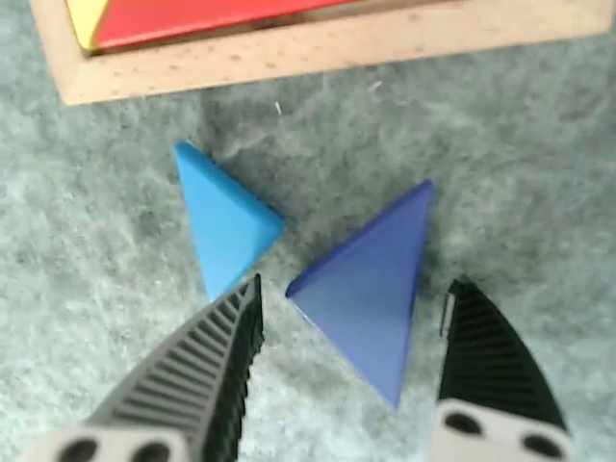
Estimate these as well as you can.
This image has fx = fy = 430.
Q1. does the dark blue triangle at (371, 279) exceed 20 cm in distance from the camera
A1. nope

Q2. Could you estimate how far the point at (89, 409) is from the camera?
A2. 6.3 in

